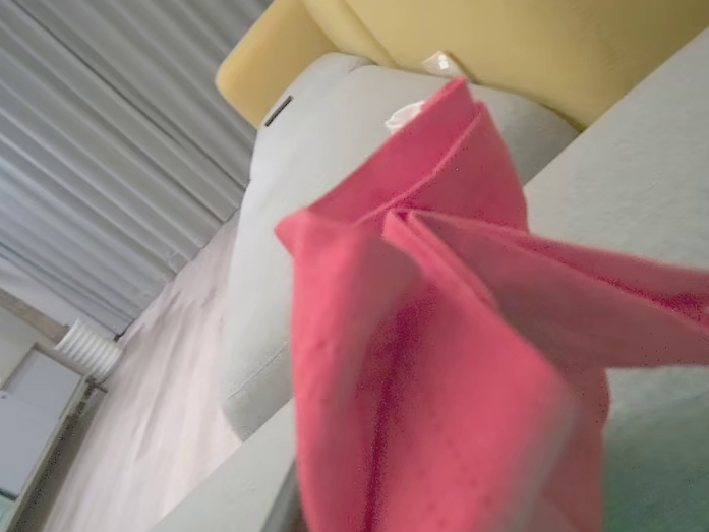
the depth at the surface at (47, 301) (metres)? Answer in a sentence.
The surface at (47, 301) is at a depth of 3.65 metres.
Measure the surface at (286, 80) to the surface at (47, 301), straight line. (in metres) Answer in a sentence.
The distance separating the surface at (286, 80) and the surface at (47, 301) is roughly 2.42 metres.
Looking at this photo, is the surface at (155, 357) farther from the camera than the surface at (305, 185)?
yes
In this image, which is closer: the surface at (280, 159) or the surface at (286, 80)? Answer in a sentence.
Between the surface at (280, 159) and the surface at (286, 80), the one more in the foreground is the surface at (280, 159).
what is distance of the surface at (13, 490) to the camera
(in metres) Answer in a sentence.
In camera coordinates, the surface at (13, 490) has a depth of 2.14 metres.
Say the depth of the surface at (175, 22). (in metres) Answer in a sentence.
The surface at (175, 22) is at a depth of 3.32 metres.
Based on this photo, what's the distance between the surface at (175, 22) and the surface at (13, 490) (metres)? Answer in a sentence.
Measured point to point, the surface at (175, 22) and the surface at (13, 490) are 2.79 metres apart.
